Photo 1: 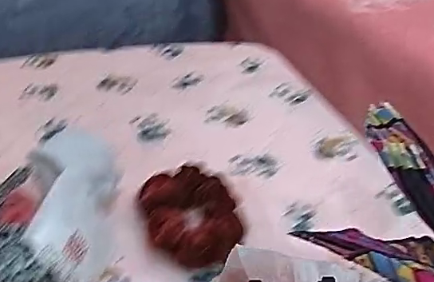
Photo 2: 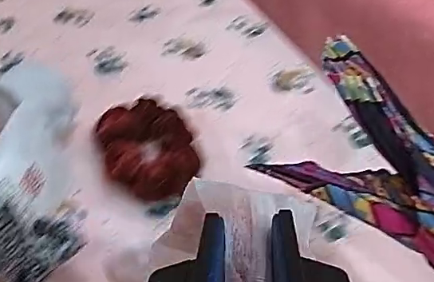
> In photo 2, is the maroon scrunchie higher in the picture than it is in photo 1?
yes
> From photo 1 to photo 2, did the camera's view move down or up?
down
